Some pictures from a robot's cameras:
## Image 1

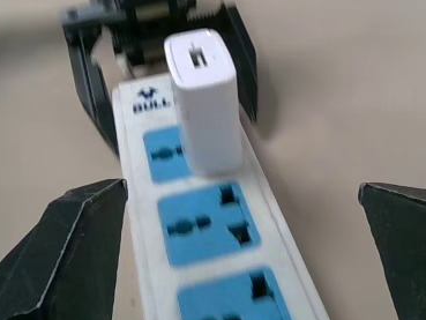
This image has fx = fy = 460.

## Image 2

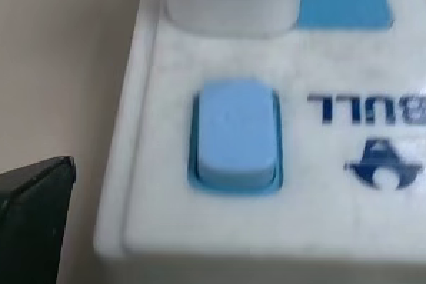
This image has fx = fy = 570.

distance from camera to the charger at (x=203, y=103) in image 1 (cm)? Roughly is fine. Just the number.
16

